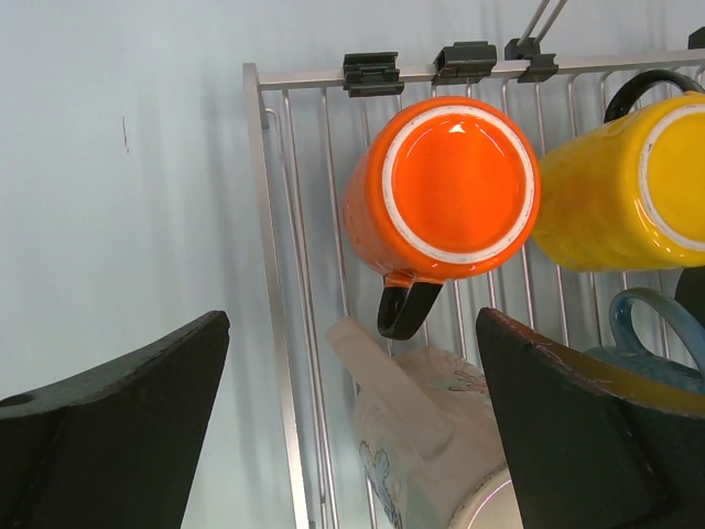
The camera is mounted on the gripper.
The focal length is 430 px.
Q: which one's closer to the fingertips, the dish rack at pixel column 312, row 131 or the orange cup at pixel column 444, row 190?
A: The orange cup
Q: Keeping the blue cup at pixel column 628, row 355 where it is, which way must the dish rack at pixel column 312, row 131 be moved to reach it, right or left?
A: Right
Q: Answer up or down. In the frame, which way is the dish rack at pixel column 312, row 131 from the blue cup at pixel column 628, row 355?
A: Up
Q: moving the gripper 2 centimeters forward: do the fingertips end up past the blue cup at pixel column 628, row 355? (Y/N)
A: N
